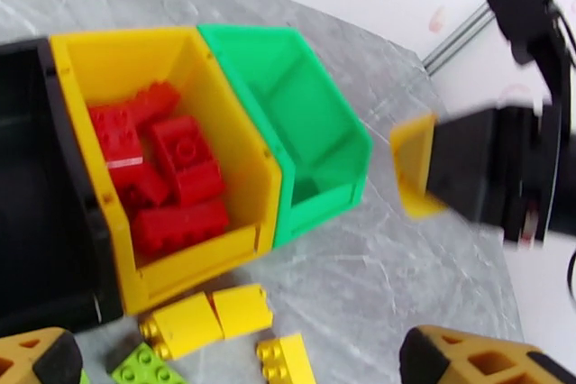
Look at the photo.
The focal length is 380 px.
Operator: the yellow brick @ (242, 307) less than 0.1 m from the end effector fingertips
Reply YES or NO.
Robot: NO
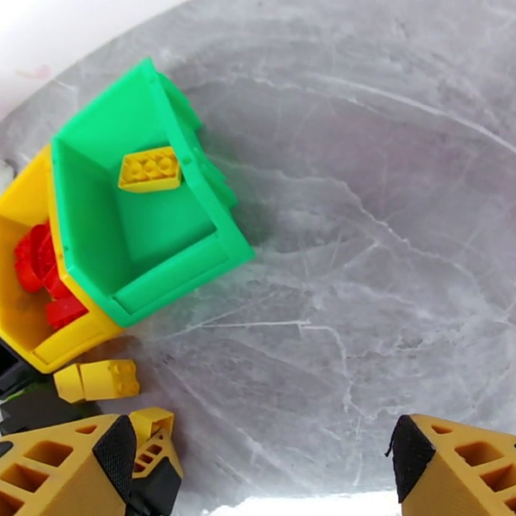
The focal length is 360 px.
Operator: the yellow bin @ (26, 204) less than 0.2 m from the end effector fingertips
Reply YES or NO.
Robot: NO
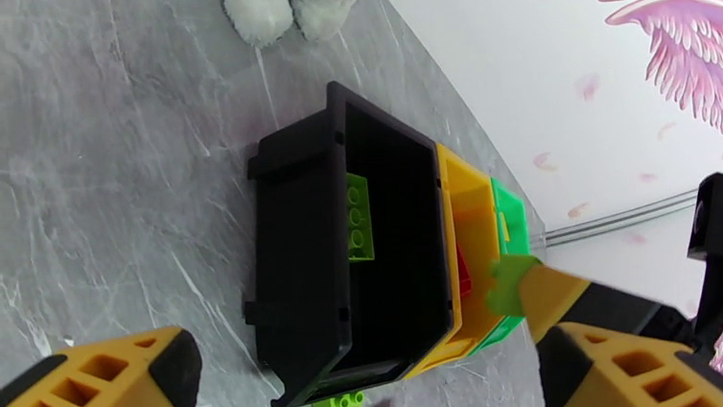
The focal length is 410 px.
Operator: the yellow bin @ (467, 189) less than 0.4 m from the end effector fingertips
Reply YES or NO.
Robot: YES
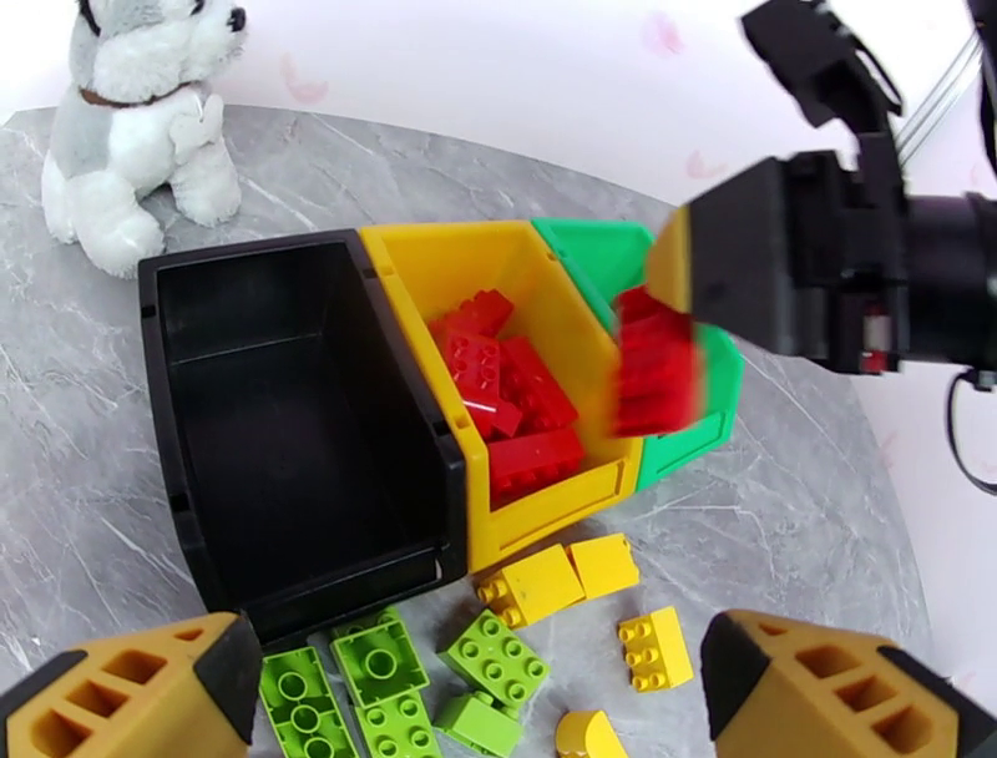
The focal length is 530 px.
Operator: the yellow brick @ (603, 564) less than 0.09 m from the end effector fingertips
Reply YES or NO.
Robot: NO
